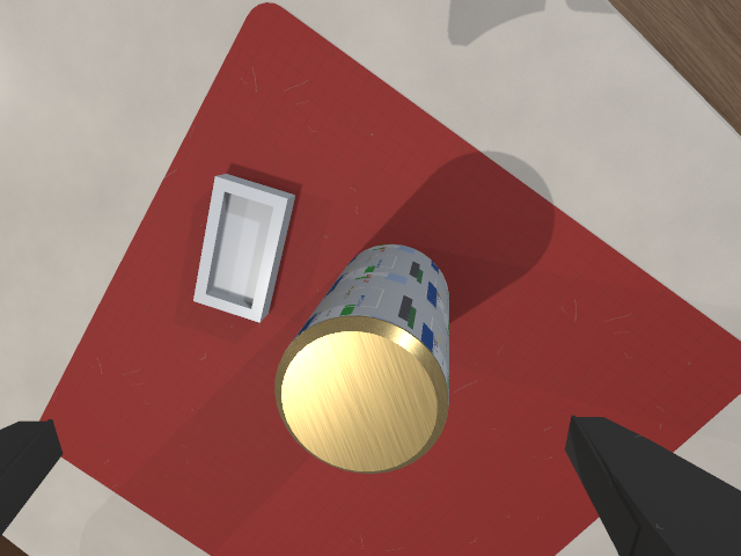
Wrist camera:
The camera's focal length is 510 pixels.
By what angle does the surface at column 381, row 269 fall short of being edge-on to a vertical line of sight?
~0 deg

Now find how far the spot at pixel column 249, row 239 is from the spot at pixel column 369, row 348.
~5.7 inches

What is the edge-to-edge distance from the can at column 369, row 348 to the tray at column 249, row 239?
~1.5 inches

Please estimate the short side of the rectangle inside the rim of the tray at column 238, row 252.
~1.1 inches

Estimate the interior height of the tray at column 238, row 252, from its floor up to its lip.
~0.3 inches

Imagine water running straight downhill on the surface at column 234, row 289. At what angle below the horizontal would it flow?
~0 deg

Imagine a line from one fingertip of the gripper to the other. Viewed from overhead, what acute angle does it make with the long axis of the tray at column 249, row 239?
~74 deg

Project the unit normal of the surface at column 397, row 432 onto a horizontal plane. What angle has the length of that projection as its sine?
~0 deg

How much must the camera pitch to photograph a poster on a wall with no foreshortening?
~71 deg

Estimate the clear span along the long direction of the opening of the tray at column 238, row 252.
~2.5 inches

